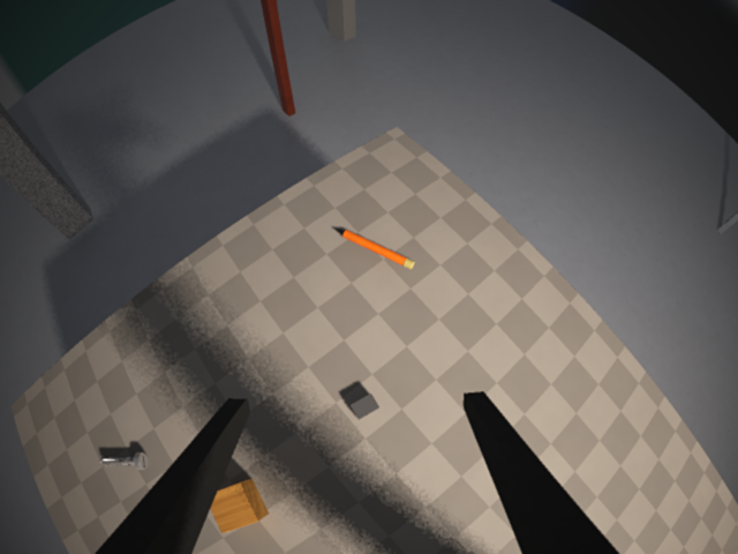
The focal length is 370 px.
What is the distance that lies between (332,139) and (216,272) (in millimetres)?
1562

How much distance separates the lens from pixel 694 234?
165.6 cm

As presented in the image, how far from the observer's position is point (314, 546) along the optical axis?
1.097 ft

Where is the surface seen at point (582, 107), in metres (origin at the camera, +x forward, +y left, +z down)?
(2.077, -1.498, -1.183)

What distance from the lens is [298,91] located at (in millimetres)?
2046

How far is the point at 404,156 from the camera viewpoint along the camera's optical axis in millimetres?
566

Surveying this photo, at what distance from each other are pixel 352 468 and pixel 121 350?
35.0cm

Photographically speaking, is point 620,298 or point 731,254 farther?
point 731,254

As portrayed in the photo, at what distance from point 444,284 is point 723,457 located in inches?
81.86

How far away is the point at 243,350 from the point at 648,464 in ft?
1.888

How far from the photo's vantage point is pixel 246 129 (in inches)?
74.92

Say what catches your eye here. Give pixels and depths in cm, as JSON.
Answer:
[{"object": "cube", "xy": [238, 506], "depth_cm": 31.4}, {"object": "bolt", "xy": [127, 461], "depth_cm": 35.0}, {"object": "marker", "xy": [376, 248], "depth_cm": 48.1}, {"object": "block", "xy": [364, 406], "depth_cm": 38.8}]

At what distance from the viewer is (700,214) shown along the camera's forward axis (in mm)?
1731

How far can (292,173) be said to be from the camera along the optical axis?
1.754 metres

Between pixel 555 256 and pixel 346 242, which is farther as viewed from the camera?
pixel 555 256

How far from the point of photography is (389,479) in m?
0.371

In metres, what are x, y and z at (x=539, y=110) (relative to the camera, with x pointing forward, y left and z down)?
(2.024, -1.098, -1.075)

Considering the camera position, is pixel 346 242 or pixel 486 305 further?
pixel 346 242
